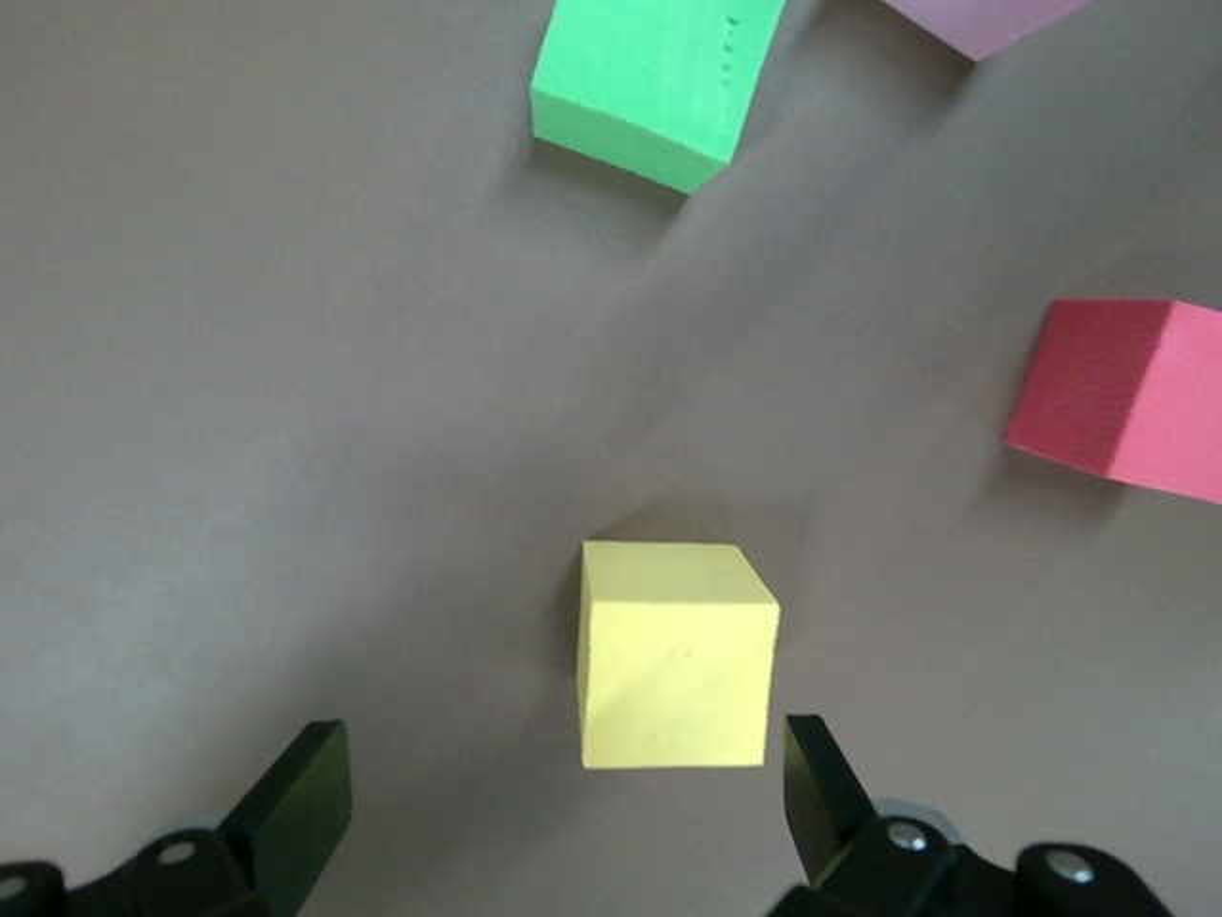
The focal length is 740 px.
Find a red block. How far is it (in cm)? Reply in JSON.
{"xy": [1127, 398], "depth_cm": 24.2}
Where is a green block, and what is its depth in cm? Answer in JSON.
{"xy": [652, 79], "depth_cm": 20.5}
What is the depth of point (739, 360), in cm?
28.3
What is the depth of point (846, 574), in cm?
30.5
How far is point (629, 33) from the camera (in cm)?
20.2
